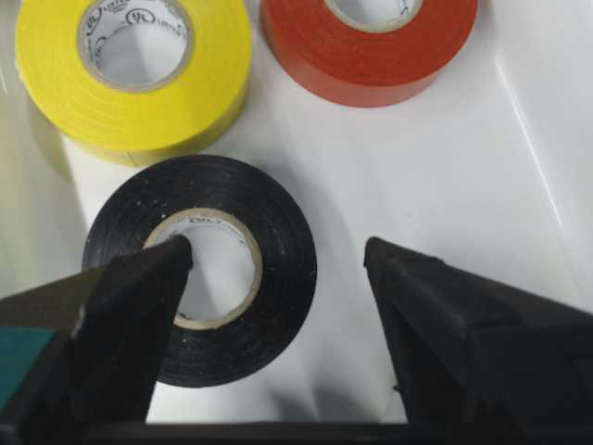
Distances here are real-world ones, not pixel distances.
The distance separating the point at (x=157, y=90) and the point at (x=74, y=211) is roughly 5 cm.
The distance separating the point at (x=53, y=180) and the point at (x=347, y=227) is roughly 10 cm.
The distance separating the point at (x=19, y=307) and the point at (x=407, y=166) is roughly 15 cm.
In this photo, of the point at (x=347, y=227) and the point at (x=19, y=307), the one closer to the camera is the point at (x=19, y=307).
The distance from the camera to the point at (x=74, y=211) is 20 cm.
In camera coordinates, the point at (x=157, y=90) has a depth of 19 cm.
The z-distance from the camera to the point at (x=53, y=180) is 20 cm.
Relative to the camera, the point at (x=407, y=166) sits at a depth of 22 cm.
